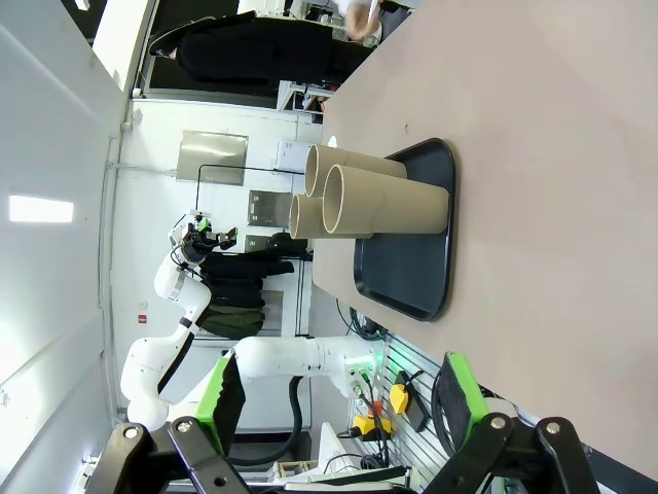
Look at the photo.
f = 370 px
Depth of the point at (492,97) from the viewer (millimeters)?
I'd say 392 millimeters.

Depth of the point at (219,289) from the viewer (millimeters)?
I'd say 3815 millimeters.

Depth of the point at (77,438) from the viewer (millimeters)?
I'd say 2783 millimeters.

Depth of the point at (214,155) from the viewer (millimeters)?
I'd say 4057 millimeters.

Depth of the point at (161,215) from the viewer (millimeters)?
I'd say 3979 millimeters.

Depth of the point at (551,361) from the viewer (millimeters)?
I'd say 301 millimeters.

